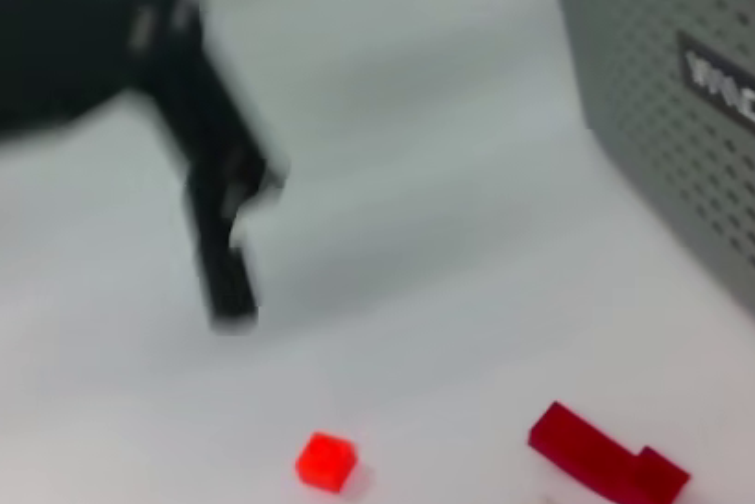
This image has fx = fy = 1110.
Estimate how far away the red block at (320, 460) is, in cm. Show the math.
Physical span ≈ 1.9 cm
Edges: (301, 454), (352, 471)
Apparent span = sqrt((352 - 301)^2 + (471 - 454)^2) = 54 px
Distance = focal length * physical span / apparent span = 1110 * 1.9 / 54 = 39.1 cm
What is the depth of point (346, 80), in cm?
60.1
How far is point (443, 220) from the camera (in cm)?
48.6
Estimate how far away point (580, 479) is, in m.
0.36
